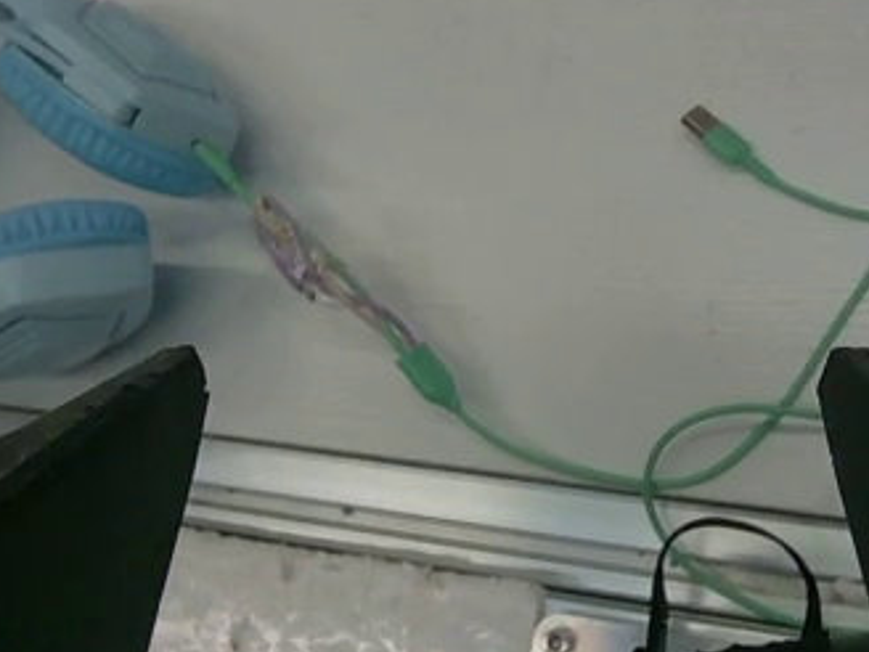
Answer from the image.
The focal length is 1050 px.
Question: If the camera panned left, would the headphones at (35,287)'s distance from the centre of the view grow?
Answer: no

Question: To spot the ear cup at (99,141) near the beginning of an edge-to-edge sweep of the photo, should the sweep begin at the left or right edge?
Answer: left

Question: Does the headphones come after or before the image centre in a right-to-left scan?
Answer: after

